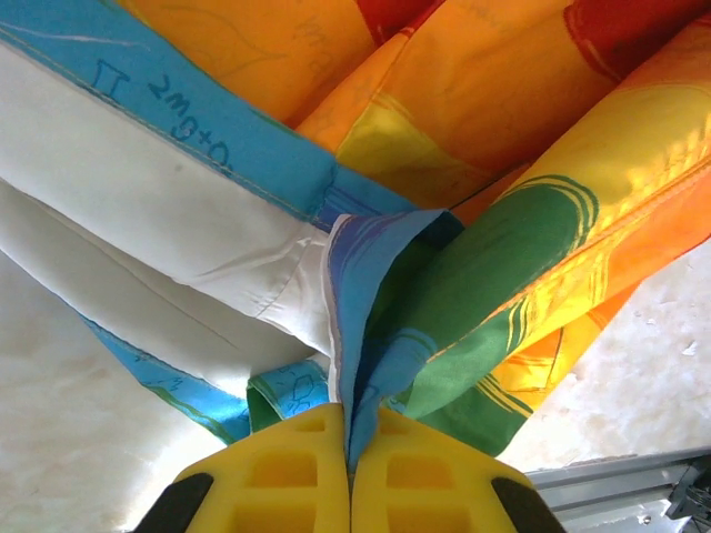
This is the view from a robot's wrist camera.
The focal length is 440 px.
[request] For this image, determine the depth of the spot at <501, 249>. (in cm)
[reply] Depth: 9.7 cm.
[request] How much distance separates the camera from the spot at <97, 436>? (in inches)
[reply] 6.8 in from the camera.
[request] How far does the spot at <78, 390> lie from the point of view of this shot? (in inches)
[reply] The camera is 6.3 in from the spot at <78, 390>.
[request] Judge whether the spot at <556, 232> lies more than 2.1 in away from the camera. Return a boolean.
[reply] true
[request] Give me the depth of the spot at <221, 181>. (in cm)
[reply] Somewhere near 13.1 cm.
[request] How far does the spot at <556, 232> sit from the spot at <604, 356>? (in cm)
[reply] Straight line: 21.7 cm.
